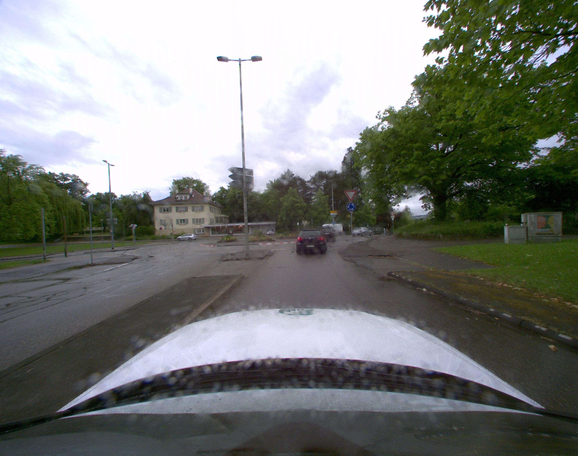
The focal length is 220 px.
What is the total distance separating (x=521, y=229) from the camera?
1049 cm

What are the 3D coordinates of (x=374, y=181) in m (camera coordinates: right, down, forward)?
(9.26, -5.03, 24.50)

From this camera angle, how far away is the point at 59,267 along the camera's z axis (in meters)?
11.4

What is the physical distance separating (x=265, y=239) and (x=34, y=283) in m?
17.9

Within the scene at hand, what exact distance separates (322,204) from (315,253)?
4121 centimetres

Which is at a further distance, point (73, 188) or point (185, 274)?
point (73, 188)

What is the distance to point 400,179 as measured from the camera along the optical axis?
17.0m

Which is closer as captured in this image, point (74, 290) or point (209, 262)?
point (74, 290)

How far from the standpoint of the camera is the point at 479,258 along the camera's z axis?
323 inches

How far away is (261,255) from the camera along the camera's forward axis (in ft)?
37.3

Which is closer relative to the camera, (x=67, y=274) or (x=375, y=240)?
(x=67, y=274)

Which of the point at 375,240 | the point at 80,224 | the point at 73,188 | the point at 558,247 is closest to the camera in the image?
the point at 558,247

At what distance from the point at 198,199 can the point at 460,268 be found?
5890 cm

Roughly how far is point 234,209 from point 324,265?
2571 inches

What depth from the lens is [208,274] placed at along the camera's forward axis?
24.8 feet

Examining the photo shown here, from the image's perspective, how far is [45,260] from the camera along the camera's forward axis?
46.6 feet

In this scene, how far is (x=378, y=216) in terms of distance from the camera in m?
64.6

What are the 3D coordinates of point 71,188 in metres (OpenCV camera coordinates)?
(-65.27, -11.26, 63.66)

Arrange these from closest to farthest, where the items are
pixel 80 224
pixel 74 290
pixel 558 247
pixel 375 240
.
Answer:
pixel 74 290 → pixel 558 247 → pixel 375 240 → pixel 80 224

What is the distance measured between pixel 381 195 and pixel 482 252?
51.9ft

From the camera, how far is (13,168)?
1249 inches

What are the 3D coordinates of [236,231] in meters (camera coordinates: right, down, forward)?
(-15.08, 1.19, 57.27)

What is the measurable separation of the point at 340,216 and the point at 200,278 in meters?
52.3
